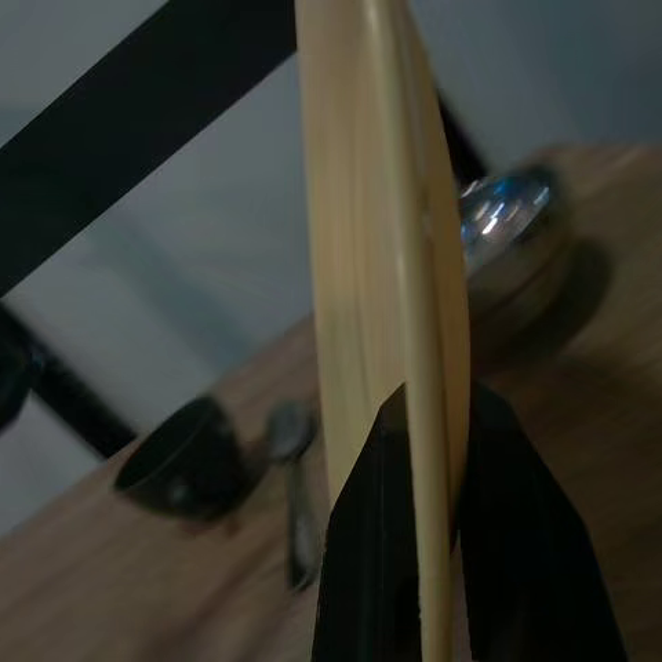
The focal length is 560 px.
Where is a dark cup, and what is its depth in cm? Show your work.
Location: (186, 472)
Edge pixels: (149, 509), (234, 434)
Apparent span = sqrt((234 - 149)^2 + (509 - 434)^2) = 113 px
True span ≈ 7.6 cm
Distance = focal length * true span / apparent span = 560 * 7.6 / 113 = 37.7 cm
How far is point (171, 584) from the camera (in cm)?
34.5
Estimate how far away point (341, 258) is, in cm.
20.7
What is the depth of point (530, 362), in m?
0.29
